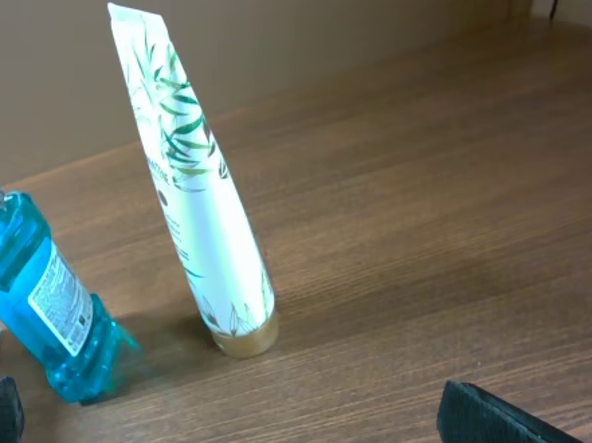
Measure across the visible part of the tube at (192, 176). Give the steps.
Actual size ≈ 3.6 cm
Opposite edges: (157, 189), (225, 164)
Size in pixels = √((225 - 157)² + (189 - 164)²) = 72 px
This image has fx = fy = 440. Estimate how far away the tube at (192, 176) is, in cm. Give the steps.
Depth = focal length × actual size / size in pixels = 440 × 3.6 / 72 = 22.0 cm
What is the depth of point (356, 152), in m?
0.452
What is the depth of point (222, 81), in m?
0.582
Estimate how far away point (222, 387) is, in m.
0.280
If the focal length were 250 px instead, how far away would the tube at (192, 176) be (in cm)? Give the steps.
Depth = focal length × actual size / size in pixels = 250 × 3.6 / 72 = 12.5 cm
